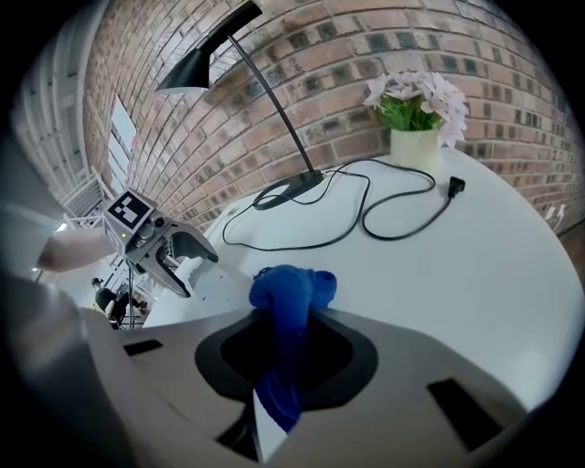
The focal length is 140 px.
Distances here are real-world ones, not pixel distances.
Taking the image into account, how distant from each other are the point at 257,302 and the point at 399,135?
0.355 m

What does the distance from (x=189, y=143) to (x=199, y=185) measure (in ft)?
0.623

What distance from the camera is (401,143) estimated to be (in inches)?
7.99

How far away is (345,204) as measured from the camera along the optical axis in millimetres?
224

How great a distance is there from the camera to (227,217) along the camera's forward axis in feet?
1.485

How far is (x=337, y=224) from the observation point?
199 millimetres

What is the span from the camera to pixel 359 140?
0.300 meters

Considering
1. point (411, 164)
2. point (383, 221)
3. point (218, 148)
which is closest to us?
point (383, 221)

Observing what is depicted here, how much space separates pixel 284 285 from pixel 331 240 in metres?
0.107

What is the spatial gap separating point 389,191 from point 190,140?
0.636m

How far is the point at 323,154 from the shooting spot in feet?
1.166

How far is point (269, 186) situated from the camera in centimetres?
47.1

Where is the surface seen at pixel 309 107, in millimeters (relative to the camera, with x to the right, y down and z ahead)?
(46, -313, 274)

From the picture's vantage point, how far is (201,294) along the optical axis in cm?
21.2

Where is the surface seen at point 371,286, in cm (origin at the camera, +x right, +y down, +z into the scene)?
(7.7, 5.2, 11.7)

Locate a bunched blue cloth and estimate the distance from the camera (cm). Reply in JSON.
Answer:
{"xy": [291, 291], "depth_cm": 8.9}

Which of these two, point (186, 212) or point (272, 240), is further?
point (186, 212)

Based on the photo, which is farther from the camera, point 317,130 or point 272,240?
point 317,130
